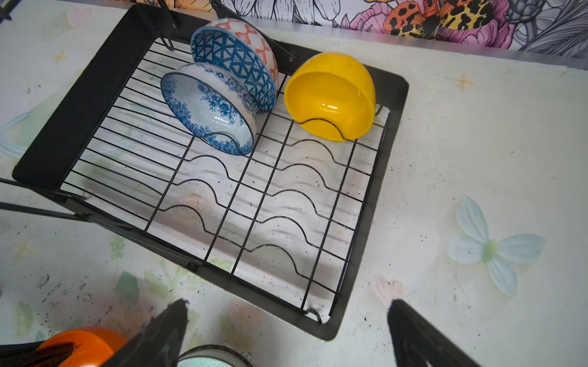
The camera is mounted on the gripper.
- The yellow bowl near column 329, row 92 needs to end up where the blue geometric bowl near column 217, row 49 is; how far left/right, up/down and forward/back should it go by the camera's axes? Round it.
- Left: 13 cm, then up: 3 cm, then back: 4 cm.
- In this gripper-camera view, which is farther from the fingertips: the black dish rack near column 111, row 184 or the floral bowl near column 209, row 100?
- The black dish rack.
